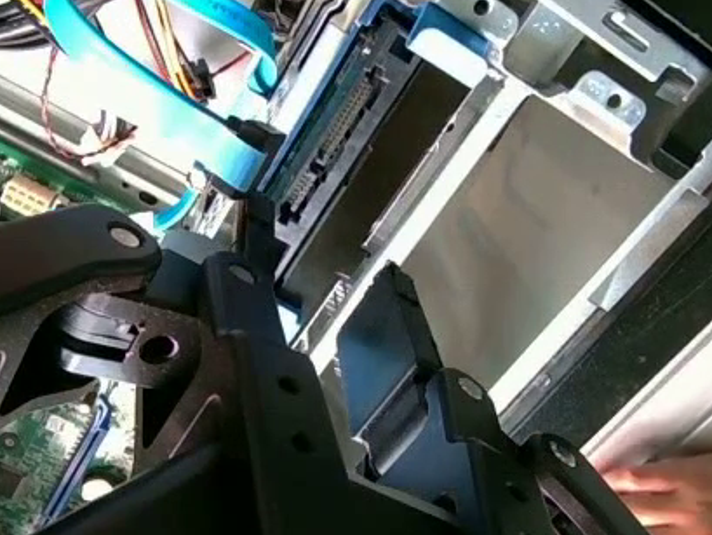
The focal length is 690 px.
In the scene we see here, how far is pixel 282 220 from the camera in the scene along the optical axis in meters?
0.17

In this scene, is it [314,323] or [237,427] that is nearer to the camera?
[237,427]

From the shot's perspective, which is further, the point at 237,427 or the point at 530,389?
the point at 530,389

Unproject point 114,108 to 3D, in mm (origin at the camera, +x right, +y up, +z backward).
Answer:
(-42, 28, -118)

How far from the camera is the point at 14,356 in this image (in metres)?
0.09

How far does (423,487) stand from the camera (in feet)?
0.35

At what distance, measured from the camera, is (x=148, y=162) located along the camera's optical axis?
0.30 metres

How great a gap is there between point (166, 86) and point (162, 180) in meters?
0.19

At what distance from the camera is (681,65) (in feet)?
0.47

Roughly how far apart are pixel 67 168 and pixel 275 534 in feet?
0.87

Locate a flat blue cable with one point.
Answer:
(154, 107)

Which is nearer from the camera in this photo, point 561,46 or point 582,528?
point 582,528

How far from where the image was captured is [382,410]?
0.429 feet

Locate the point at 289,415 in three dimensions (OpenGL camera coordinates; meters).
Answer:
(-0.008, -0.018, -0.084)

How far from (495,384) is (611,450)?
10.67 inches

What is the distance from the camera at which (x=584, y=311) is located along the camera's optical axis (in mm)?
166

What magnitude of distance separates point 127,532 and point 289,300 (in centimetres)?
10.8

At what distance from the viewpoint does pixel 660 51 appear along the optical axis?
140mm
